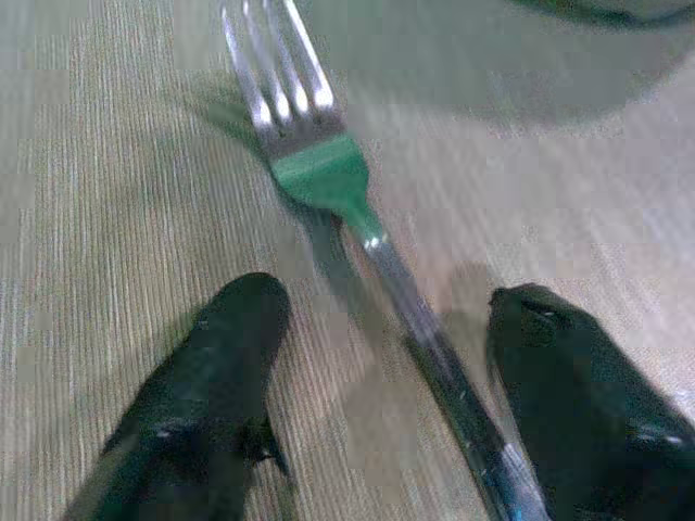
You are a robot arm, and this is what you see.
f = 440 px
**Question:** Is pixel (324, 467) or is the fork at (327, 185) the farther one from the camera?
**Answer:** Probably the fork at (327, 185).

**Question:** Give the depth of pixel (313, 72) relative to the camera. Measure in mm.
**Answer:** Close to 140 mm.

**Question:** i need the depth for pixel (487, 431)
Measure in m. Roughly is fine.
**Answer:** Roughly 0.10 m.

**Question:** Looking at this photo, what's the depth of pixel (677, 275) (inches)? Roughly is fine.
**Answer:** Roughly 5 in from the viewpoint.

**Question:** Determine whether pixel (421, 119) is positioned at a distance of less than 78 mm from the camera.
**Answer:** No.

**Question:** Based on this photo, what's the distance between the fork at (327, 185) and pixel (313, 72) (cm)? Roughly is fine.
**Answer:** Roughly 5 cm in a straight line.

